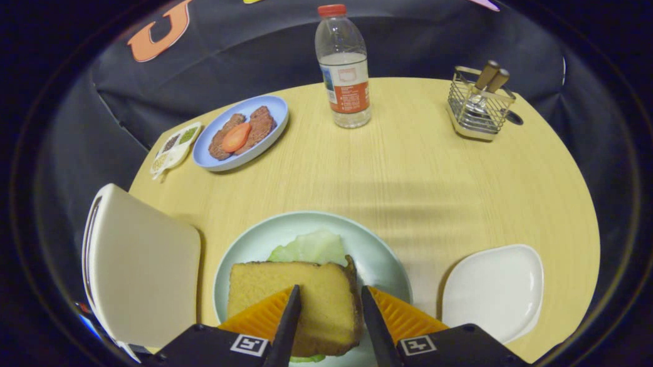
Comparing the spot at x=324, y=133 and the spot at x=475, y=309, the more distant object is the spot at x=324, y=133.
Comparing the spot at x=215, y=294 and the spot at x=344, y=164, the more distant object is the spot at x=344, y=164.
Comparing the spot at x=388, y=165 and the spot at x=375, y=70, the more distant object is the spot at x=375, y=70.
The spot at x=276, y=173 lies at roughly 286 mm from the camera.
The segment joining the spot at x=324, y=133 and the spot at x=475, y=309 has a length of 347 mm.
The spot at x=388, y=165 and the spot at x=344, y=164 are 59 mm apart.
